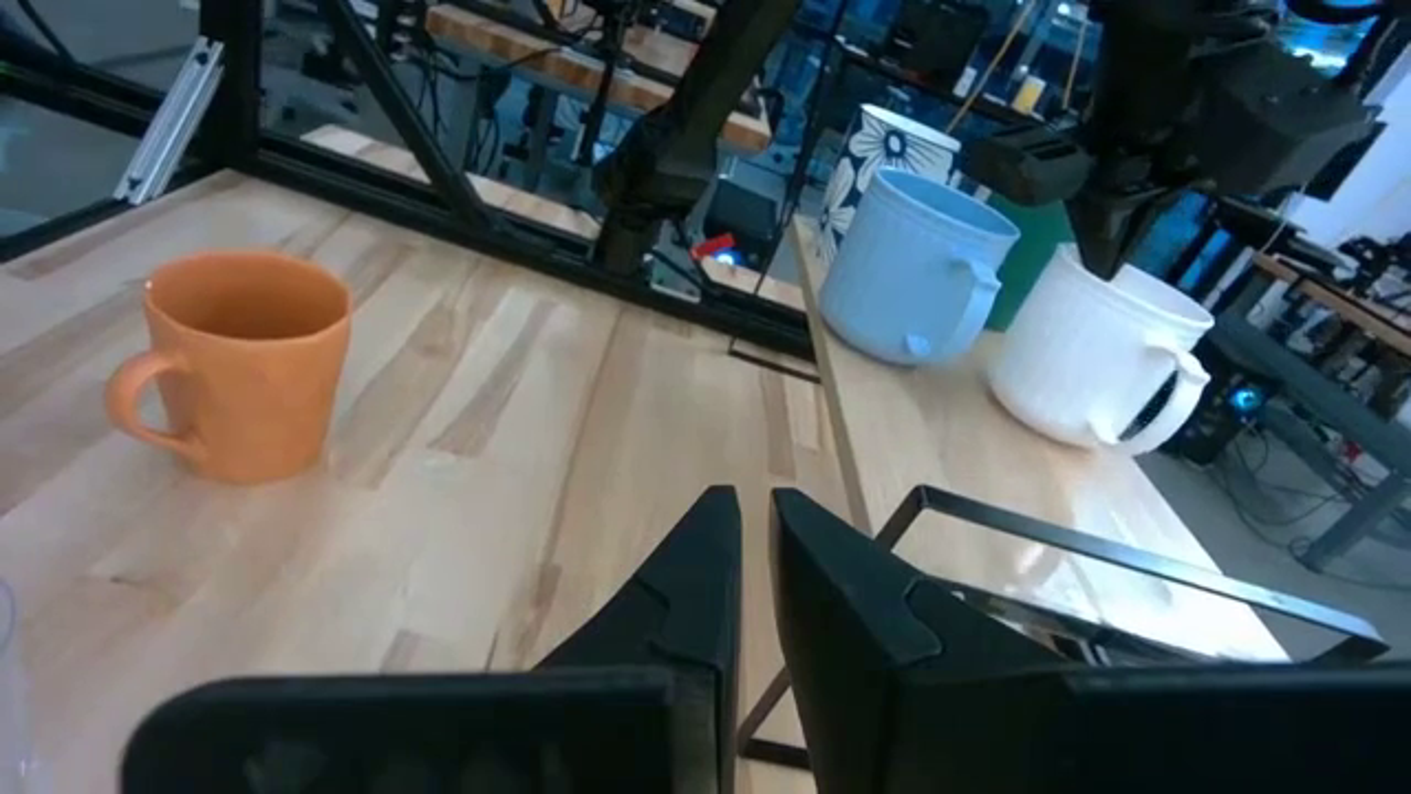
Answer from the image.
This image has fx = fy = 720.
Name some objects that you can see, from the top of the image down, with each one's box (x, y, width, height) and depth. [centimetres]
- black metal rack: [0, 0, 814, 360]; 62.3 cm
- white patterned mug: [818, 104, 143, 163]; 45.9 cm
- light blue mug: [820, 170, 201, 196]; 37.1 cm
- orange mug: [106, 251, 245, 232]; 31.6 cm
- black metal rack: [736, 485, 653, 285]; 28.1 cm

